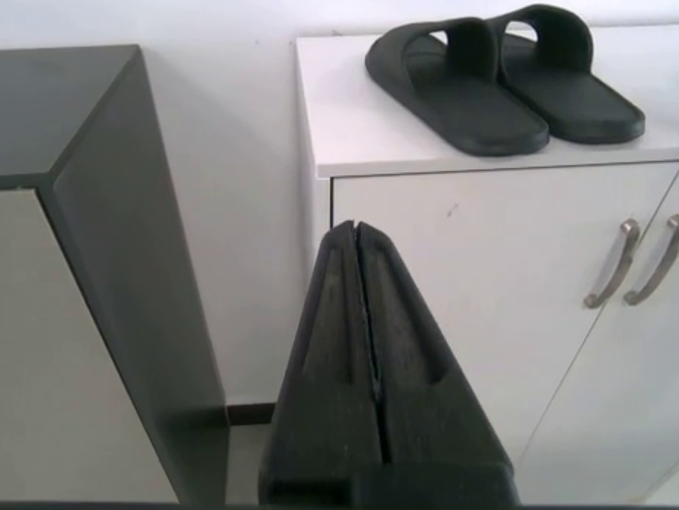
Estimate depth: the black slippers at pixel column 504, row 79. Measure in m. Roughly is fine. ~0.36 metres
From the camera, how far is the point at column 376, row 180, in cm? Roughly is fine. ~30 centimetres
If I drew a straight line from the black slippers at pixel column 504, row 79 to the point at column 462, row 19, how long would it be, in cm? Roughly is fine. ~5 centimetres
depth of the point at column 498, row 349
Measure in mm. ~444 millimetres
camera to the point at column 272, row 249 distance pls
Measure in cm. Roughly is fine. ~71 centimetres
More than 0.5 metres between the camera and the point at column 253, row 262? yes
